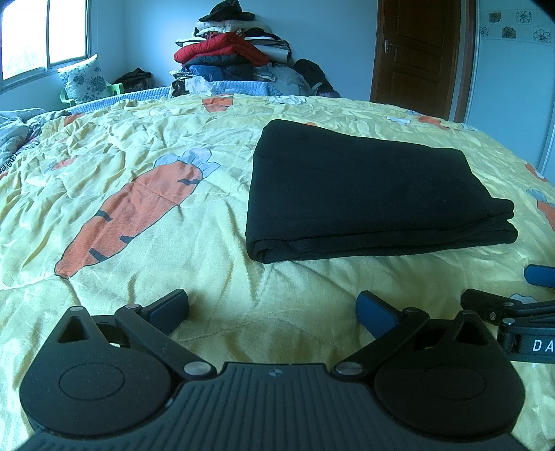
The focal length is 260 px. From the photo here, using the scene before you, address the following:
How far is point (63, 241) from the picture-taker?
176 millimetres

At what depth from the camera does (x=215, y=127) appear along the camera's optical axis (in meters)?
0.407

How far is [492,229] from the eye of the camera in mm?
187

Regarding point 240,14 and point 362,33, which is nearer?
point 240,14

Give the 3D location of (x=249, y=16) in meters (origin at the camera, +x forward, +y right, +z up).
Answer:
(1.632, -0.217, 1.847)

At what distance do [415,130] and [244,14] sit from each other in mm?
2023

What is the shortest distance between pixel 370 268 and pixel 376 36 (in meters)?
2.583

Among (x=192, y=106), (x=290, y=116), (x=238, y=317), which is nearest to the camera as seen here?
(x=238, y=317)

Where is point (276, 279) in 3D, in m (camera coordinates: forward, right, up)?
(0.159, 0.001, -0.029)

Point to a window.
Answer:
(30, 38)

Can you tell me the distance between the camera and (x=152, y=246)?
182 millimetres

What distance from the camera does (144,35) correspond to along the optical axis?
1.900 metres

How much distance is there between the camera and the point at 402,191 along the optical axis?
0.704 feet

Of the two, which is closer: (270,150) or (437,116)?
(270,150)

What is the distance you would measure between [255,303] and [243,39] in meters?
2.025

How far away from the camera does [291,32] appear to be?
1.853 metres

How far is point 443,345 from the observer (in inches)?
2.31
